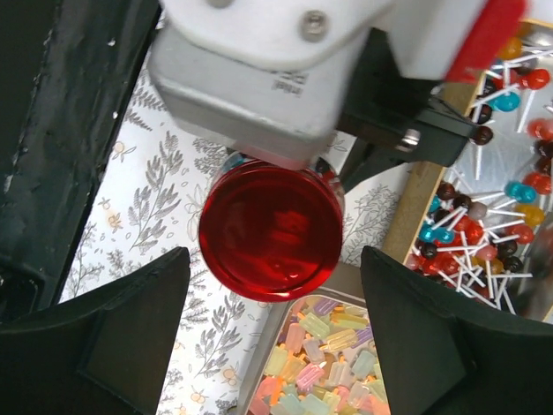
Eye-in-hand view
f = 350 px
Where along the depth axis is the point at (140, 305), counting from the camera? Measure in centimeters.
The depth is 9.7 centimeters.
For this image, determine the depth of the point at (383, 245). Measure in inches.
11.1 inches or so.
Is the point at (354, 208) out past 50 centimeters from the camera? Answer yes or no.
no
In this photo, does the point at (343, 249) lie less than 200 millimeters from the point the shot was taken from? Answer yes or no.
no
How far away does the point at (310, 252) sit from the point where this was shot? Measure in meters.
It's roughly 0.148 meters from the lens.
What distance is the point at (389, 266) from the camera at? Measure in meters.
It's about 0.117 meters away.
